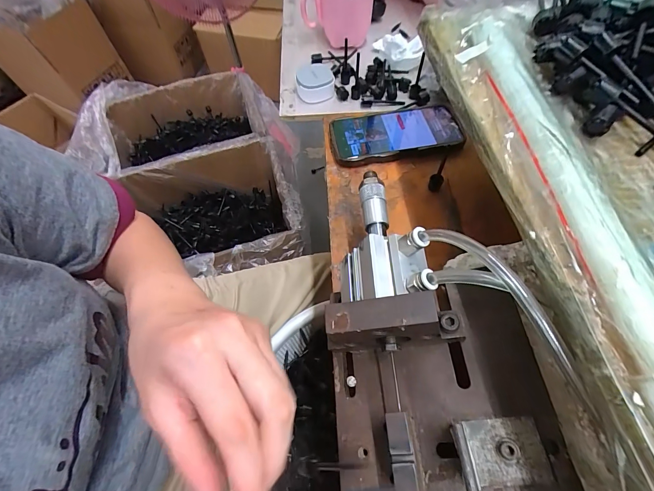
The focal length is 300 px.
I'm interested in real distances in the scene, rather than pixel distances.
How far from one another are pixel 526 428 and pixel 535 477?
25 mm

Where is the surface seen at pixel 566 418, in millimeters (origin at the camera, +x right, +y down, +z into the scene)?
(160, 115, 203)

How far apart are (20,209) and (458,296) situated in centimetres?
31.0

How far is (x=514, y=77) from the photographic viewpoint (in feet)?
0.722

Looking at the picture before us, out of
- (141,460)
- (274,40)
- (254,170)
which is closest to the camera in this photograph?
(141,460)

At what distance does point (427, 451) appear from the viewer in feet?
0.681

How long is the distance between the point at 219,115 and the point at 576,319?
1.096 metres

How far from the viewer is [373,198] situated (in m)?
0.269

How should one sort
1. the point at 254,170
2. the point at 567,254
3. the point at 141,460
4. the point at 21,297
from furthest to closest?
the point at 254,170 > the point at 141,460 > the point at 21,297 > the point at 567,254

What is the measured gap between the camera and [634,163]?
0.194 m

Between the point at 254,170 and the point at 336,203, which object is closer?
the point at 336,203

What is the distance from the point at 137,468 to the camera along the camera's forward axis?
279 mm

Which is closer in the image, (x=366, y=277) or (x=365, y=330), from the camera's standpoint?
(x=365, y=330)

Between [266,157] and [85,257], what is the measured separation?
0.637 m

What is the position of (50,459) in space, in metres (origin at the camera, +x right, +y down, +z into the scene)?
(-0.173, 0.134, 0.191)

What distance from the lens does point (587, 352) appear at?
0.145 meters

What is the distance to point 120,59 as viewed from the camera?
144.8 cm

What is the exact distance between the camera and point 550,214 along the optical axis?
0.561 ft

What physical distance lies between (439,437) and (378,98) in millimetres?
413

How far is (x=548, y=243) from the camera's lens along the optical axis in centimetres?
16.8

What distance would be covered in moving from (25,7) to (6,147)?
183.3 cm

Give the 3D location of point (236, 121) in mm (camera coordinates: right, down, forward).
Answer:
(-311, -426, 1048)

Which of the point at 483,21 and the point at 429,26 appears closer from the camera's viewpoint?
the point at 483,21
